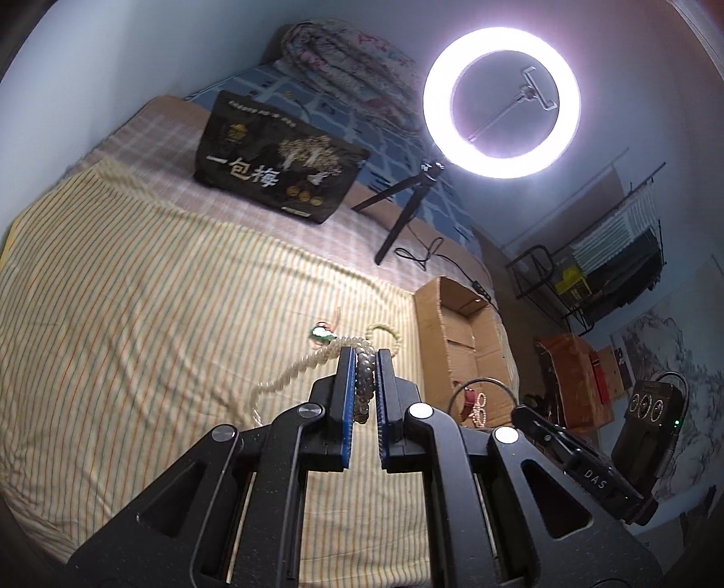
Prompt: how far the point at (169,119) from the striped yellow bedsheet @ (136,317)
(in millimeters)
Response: 393 mm.

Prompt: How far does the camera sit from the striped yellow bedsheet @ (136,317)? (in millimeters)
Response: 212 mm.

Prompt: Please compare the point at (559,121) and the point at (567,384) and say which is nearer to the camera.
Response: The point at (559,121).

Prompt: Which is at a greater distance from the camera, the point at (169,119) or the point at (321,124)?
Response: The point at (321,124).

